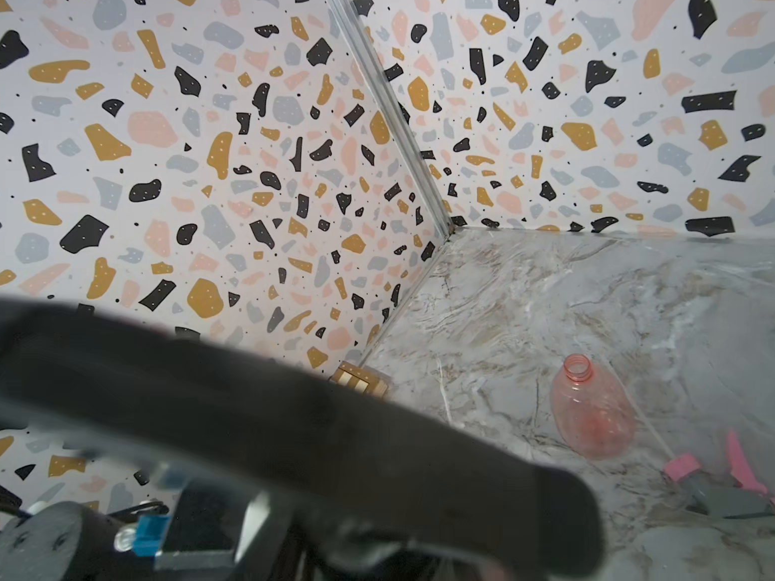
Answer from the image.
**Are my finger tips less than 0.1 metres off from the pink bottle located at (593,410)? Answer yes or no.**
No

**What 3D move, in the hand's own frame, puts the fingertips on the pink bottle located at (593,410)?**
Right: 0.228 metres, down: 0.199 metres and forward: 0.211 metres

